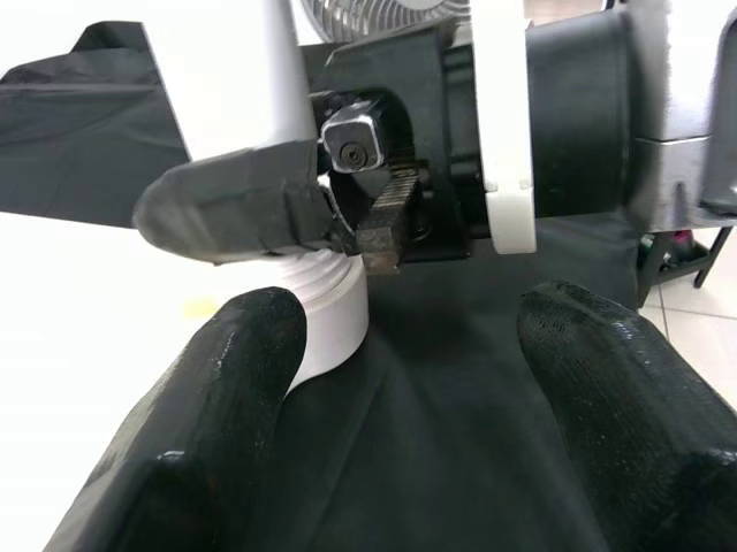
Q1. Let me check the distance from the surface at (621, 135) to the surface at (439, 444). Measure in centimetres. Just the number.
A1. 11.1

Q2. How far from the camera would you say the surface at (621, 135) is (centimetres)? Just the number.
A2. 9.5

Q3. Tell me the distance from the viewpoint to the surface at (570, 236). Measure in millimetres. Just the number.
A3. 234

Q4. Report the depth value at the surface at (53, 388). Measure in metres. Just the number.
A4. 0.167

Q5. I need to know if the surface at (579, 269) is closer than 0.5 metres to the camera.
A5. yes

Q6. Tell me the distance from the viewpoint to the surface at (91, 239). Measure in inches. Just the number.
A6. 9.4

